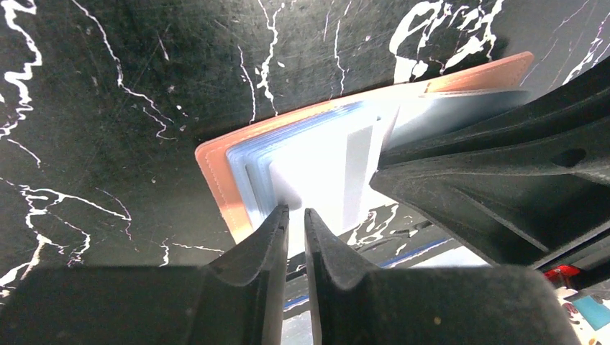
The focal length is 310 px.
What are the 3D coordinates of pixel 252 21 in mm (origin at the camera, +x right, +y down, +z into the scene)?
(-14, -45, 91)

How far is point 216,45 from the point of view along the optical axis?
93 mm

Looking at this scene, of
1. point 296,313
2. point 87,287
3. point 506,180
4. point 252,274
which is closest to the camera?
point 87,287

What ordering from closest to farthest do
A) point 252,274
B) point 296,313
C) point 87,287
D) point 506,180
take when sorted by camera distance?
point 87,287 < point 252,274 < point 506,180 < point 296,313

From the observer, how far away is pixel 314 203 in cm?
16.0

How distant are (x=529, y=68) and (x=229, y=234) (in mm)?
189

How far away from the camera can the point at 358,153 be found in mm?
146

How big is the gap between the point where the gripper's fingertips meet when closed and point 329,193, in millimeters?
22

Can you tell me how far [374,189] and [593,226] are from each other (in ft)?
0.285

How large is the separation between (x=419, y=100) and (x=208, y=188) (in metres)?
0.103

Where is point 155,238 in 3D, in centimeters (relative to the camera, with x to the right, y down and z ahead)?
(-7.2, 3.2, 15.5)

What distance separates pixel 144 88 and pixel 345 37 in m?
0.068

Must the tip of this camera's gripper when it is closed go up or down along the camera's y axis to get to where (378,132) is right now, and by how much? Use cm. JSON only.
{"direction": "up", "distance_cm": 3.7}

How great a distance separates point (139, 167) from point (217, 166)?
0.094ft

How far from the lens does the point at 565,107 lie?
12.2 cm

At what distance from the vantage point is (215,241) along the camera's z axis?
0.179 meters

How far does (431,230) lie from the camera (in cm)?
34.0

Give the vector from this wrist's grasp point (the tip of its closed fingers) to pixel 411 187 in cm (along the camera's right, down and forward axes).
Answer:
(5.7, -1.2, 0.2)

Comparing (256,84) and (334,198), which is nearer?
(256,84)

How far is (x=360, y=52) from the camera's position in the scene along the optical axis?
11.5 cm

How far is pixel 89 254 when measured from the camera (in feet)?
0.476

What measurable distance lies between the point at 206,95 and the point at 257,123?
0.022 meters

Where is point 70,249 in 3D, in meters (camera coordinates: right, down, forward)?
(-0.102, 0.033, 0.137)

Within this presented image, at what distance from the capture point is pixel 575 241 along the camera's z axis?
0.122 metres

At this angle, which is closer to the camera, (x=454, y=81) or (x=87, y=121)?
(x=87, y=121)

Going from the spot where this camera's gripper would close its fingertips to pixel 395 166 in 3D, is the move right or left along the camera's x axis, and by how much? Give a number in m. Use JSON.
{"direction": "right", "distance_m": 0.050}
